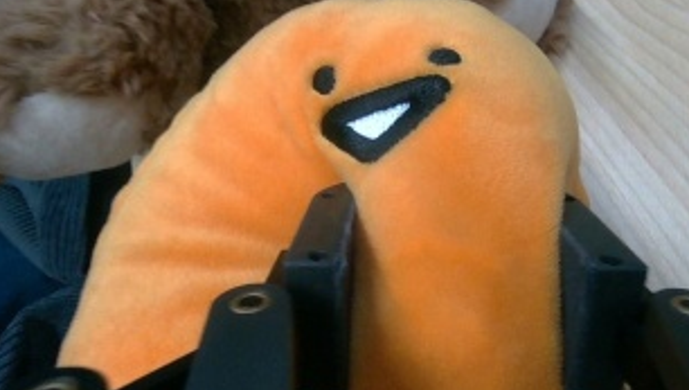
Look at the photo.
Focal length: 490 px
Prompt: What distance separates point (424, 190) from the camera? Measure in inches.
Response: That's 3.4 in.

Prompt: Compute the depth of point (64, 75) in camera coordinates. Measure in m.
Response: Its depth is about 0.142 m.

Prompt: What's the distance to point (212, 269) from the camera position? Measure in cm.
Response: The camera is 10.2 cm from point (212, 269).

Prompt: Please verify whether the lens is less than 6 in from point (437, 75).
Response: yes

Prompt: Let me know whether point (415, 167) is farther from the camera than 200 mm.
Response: no

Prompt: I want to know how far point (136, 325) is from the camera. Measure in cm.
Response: Approximately 9.7 cm.

